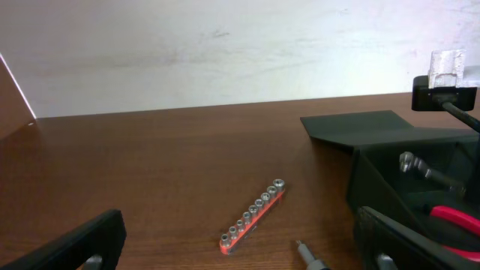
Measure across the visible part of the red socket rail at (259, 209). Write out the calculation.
True size ≈ 12.0 cm
Endpoints: (220, 251), (284, 183)
Apparent size = √((284 - 220)² + (251 - 183)²) = 93 px
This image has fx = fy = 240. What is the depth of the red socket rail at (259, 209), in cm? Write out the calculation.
Depth = focal length × true size / apparent size = 240 × 12.0 / 93 = 31.0 cm
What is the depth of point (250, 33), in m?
0.545
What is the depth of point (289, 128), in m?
0.503
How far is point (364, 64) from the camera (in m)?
0.581
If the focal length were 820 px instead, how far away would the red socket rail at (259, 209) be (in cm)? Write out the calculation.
Depth = focal length × true size / apparent size = 820 × 12.0 / 93 = 105.8 cm
